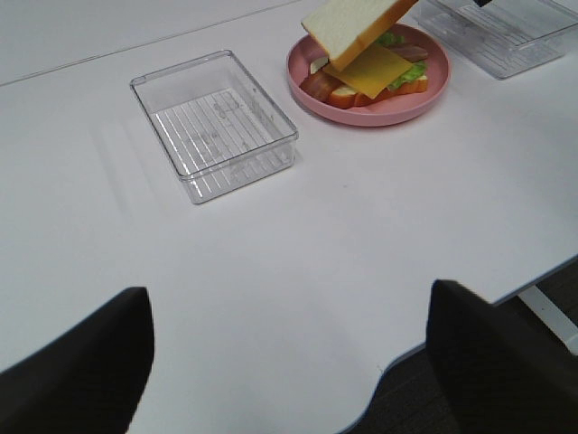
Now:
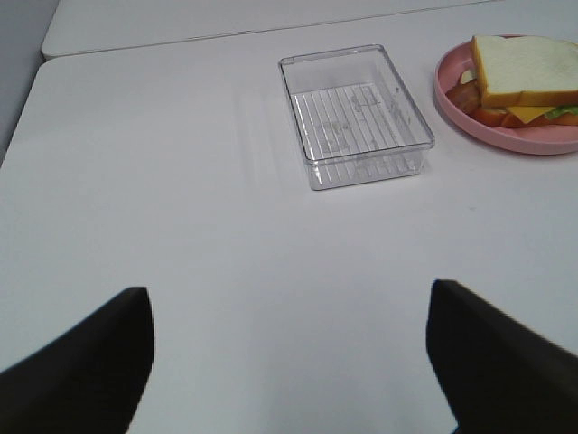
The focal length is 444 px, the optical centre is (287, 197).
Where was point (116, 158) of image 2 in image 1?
out of view
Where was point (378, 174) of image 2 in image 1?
[255, 174]
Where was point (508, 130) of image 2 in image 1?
[361, 108]
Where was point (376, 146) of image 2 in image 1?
[247, 148]
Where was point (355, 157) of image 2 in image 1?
[229, 163]
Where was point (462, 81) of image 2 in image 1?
[312, 72]
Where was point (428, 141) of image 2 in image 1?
[293, 133]
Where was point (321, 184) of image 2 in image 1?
[201, 197]
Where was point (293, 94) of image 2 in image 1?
[154, 113]
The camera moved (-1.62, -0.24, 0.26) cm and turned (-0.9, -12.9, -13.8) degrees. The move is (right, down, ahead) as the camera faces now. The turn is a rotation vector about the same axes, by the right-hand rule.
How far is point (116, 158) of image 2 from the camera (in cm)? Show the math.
In image 1: out of view, so can't triangulate
Depth ≈ 52.3 cm
